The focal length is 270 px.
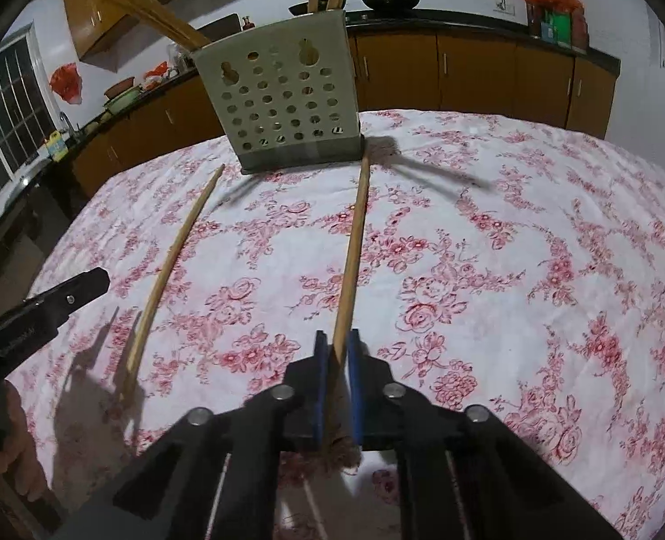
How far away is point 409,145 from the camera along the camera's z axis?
25.0 centimetres

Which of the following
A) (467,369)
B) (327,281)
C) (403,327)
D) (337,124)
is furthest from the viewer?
(337,124)

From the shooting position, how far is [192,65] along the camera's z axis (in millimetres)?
1399

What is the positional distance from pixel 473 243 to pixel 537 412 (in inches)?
4.29

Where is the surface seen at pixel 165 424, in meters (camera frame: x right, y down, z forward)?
(-0.095, 0.087, 0.114)

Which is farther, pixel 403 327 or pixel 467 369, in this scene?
pixel 403 327

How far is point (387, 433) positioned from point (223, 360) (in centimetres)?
10.4

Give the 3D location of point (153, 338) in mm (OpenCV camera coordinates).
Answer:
(-123, 47, 153)

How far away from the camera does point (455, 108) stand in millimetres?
1113

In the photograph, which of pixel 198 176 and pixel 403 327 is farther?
pixel 198 176

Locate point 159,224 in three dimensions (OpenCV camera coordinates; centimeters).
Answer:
(-18.2, -4.8, 24.3)

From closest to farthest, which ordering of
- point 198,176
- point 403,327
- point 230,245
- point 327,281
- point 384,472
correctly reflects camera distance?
point 384,472, point 403,327, point 327,281, point 230,245, point 198,176

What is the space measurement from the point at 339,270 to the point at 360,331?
0.042m

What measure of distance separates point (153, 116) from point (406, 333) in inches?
76.23

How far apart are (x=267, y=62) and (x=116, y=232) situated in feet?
0.874

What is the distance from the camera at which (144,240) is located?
0.757ft

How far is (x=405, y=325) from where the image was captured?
0.434ft

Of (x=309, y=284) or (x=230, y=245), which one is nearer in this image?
(x=309, y=284)

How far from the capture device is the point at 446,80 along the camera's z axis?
1006mm

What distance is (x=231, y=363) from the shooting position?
0.442ft

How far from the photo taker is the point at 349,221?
0.187m

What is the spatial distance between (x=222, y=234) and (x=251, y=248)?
0.039 metres

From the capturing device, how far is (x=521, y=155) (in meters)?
0.219
